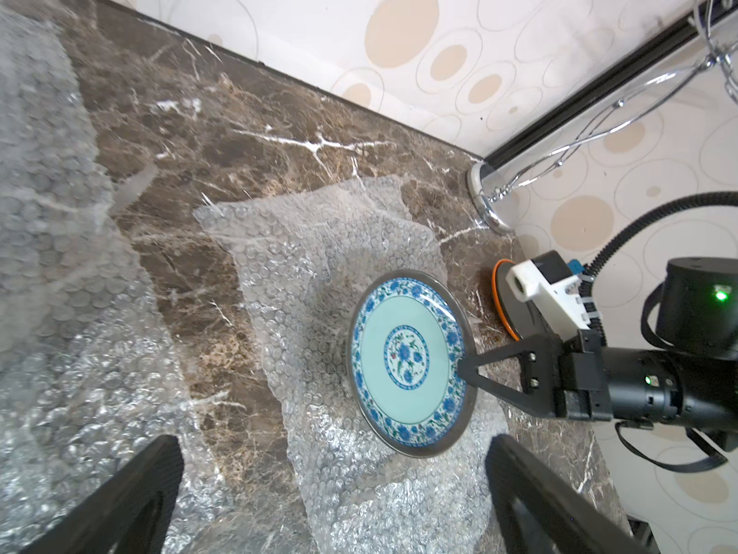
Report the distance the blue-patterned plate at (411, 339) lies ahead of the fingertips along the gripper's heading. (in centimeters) Approx. 17.6 cm.
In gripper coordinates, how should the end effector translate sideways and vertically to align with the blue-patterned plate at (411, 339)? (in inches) Shift 3.0 in to the right and 3.7 in down.
